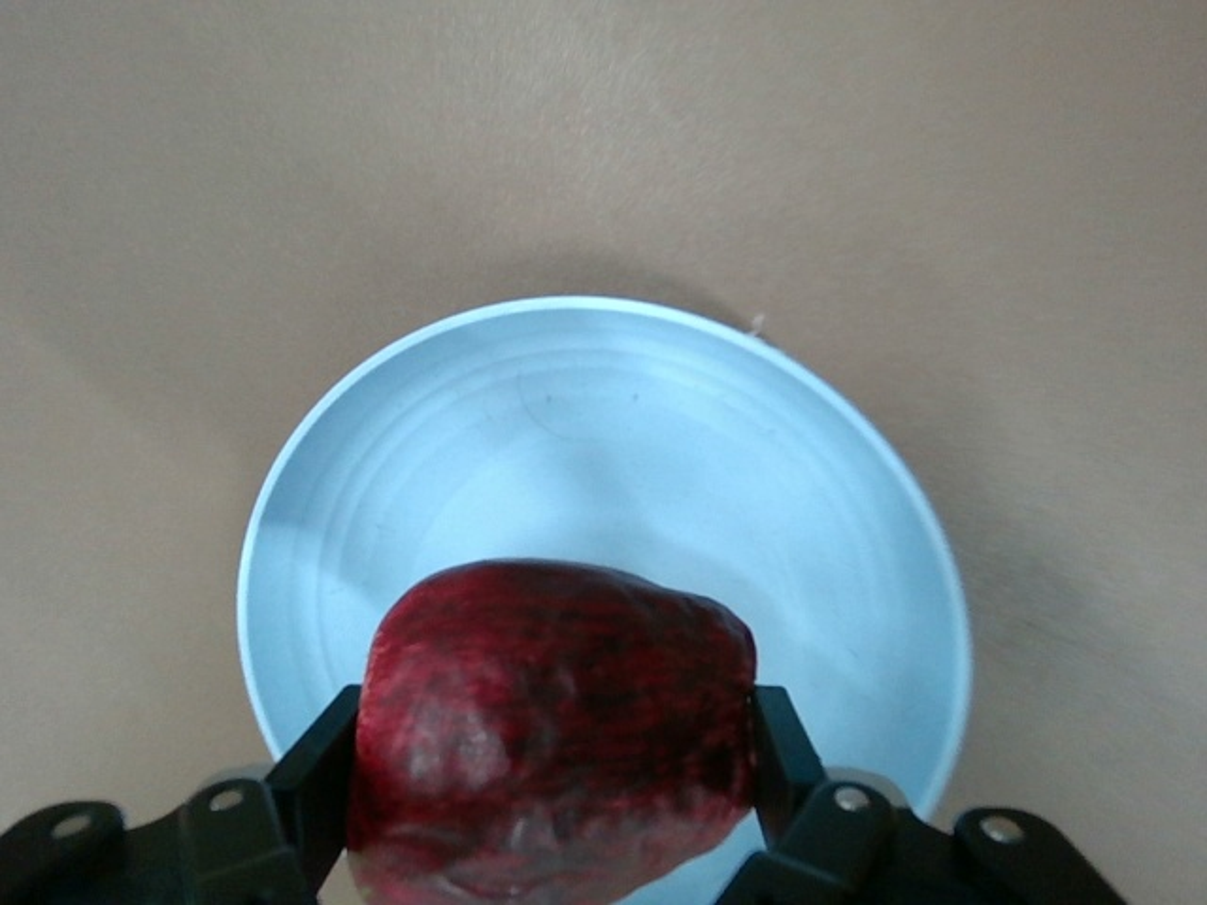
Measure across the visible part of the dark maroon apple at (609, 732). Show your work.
Physical span: about 6.9 cm
Edge pixels: (357, 732), (749, 732)
Apparent span = 749 - 357 = 392 px
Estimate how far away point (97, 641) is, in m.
0.25
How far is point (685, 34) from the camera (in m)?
0.18
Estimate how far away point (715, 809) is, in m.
0.13
